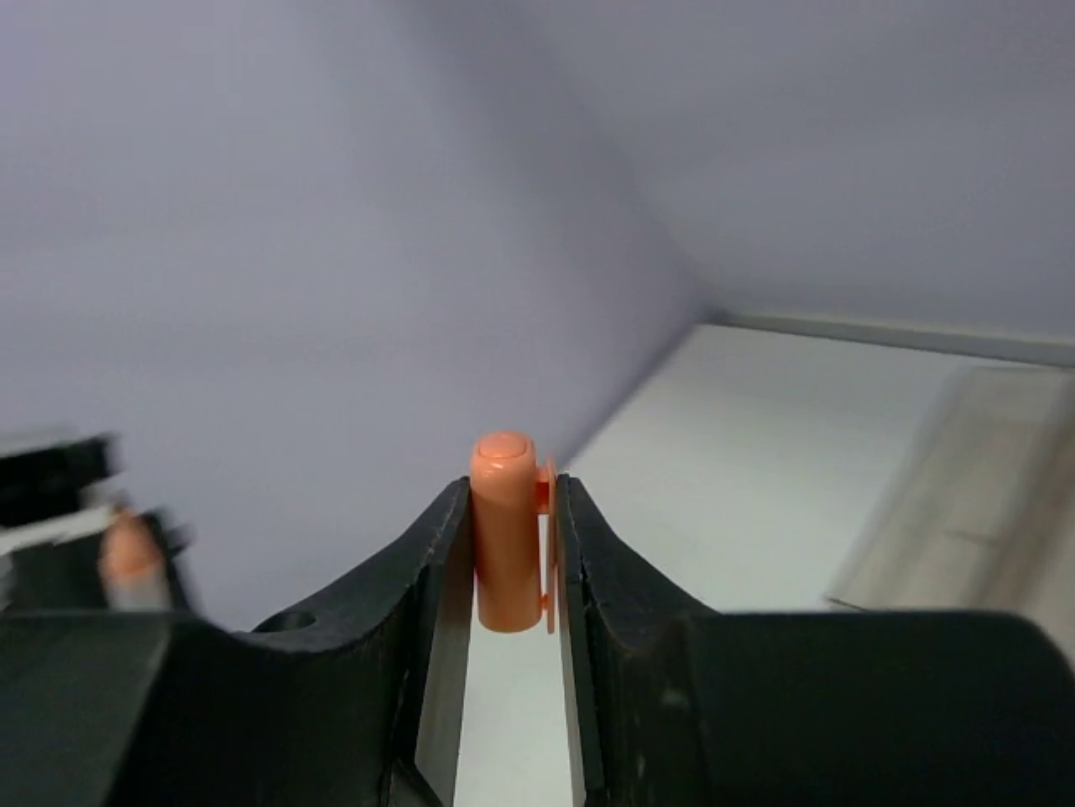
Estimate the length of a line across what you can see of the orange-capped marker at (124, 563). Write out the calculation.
True size ~ 2.8 cm
Edges: (99, 568), (161, 556)
Apparent size = sqrt((161 - 99)**2 + (568 - 556)**2) = 63 px
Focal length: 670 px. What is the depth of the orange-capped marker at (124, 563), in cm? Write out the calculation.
Depth = focal length * true size / apparent size = 670 * 2.8 / 63 = 29.8 cm
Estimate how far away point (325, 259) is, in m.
0.73
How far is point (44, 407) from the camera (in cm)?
65.1
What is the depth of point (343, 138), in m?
0.71
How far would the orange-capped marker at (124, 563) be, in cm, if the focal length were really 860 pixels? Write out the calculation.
Depth = focal length * true size / apparent size = 860 * 2.8 / 63 = 38.2 cm
